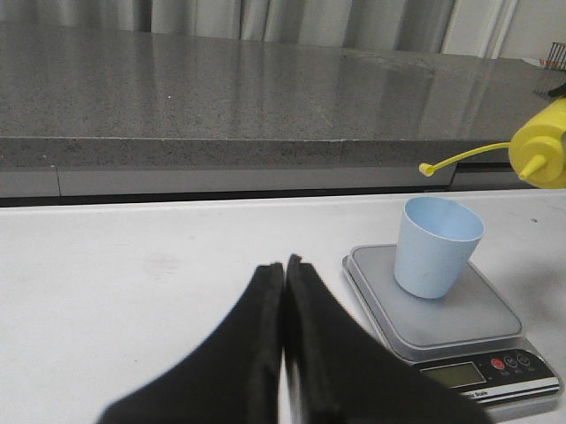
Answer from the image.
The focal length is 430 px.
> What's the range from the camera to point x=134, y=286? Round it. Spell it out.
Forty-six centimetres.
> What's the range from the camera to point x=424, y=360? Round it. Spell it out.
Thirty-nine centimetres.
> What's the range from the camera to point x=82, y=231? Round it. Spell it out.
Fifty-two centimetres.
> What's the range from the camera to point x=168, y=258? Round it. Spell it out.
Fifty centimetres.
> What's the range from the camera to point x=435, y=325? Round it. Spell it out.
Forty-one centimetres.
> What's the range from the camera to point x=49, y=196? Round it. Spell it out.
Fifty-six centimetres.
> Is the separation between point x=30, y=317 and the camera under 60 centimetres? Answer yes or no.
Yes.
